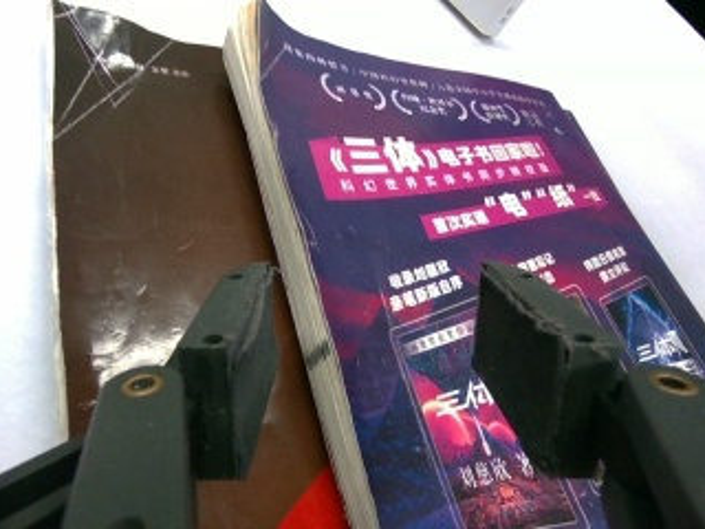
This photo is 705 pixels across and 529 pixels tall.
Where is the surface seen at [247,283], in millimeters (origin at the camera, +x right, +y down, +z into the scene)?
(-20, 4, 90)

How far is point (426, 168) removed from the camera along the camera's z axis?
18.2 cm

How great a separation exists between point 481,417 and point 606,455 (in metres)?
0.065

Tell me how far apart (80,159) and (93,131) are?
13 mm

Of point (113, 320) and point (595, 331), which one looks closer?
point (595, 331)

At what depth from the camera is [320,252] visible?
0.446 feet

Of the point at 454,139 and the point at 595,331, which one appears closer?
the point at 595,331

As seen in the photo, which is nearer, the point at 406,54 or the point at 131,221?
the point at 131,221

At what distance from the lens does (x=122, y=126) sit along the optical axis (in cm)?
15.5

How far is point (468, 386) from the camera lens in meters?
0.138

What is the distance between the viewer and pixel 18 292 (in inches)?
4.76

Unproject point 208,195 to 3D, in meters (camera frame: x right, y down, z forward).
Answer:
(-0.048, -0.023, 0.156)

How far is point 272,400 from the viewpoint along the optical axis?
0.130 m

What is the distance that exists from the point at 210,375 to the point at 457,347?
9.1cm

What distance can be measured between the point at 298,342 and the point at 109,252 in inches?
2.34

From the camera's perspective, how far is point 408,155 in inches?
7.17

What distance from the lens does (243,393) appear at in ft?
0.245
